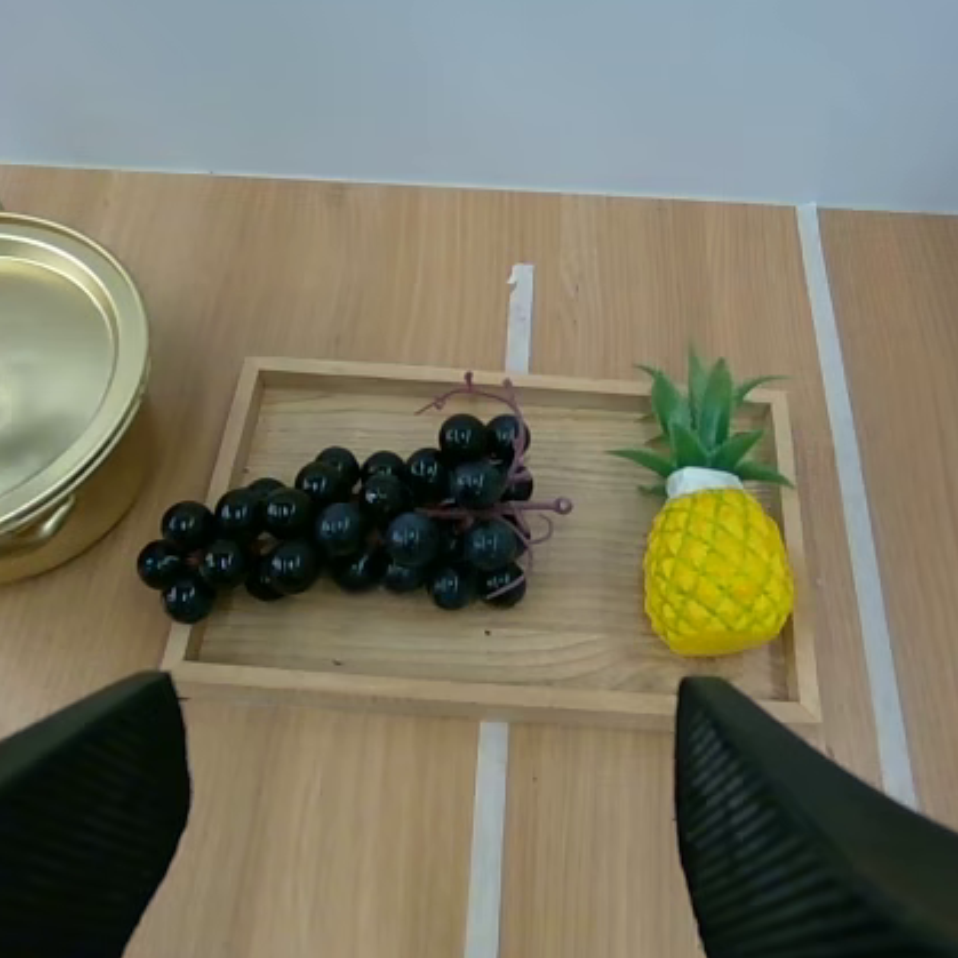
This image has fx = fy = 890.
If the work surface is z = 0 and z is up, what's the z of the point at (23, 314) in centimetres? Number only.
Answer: 7.2
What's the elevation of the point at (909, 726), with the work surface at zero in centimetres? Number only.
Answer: 0.0
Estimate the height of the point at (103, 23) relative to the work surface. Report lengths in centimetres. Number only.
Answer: 9.4
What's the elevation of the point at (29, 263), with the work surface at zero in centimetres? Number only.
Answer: 6.9
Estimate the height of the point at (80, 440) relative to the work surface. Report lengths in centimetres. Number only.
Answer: 7.2
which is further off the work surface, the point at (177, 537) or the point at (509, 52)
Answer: point at (509, 52)
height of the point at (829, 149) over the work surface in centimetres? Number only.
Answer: 4.1
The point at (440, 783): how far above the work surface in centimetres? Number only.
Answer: 0.0
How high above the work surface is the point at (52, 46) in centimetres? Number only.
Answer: 8.0
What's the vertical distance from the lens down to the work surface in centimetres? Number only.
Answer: 37.0
